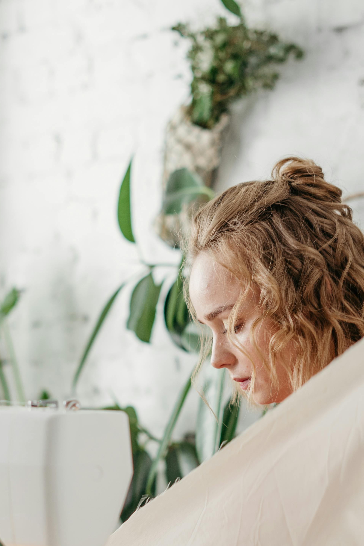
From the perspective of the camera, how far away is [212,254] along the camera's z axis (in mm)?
1515

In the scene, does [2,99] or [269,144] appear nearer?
[269,144]

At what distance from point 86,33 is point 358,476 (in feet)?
7.00

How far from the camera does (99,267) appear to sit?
9.63 ft

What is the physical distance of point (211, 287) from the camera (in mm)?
1492

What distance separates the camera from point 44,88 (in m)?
3.12

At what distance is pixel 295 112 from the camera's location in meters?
2.51

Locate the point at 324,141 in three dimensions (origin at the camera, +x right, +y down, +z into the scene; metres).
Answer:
(0.33, -0.30, 2.46)

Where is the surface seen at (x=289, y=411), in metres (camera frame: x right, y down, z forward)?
(0.12, 0.16, 1.16)

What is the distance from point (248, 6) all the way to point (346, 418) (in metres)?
1.70

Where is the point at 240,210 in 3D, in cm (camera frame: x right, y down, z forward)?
(8, -9, 152)

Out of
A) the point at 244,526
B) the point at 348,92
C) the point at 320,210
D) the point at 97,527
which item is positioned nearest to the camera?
the point at 97,527

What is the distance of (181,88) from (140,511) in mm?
1746

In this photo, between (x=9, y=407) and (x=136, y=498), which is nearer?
(x=9, y=407)

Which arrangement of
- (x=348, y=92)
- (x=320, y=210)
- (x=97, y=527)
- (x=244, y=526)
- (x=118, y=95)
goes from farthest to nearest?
1. (x=118, y=95)
2. (x=348, y=92)
3. (x=320, y=210)
4. (x=244, y=526)
5. (x=97, y=527)

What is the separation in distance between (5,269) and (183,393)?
0.96 metres

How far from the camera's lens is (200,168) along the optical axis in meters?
2.54

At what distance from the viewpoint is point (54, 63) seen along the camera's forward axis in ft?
10.2

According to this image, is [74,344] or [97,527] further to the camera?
[74,344]

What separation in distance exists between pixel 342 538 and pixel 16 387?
202 centimetres

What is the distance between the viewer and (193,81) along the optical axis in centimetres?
252

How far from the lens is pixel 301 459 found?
1170 millimetres

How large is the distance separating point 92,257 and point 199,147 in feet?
1.86
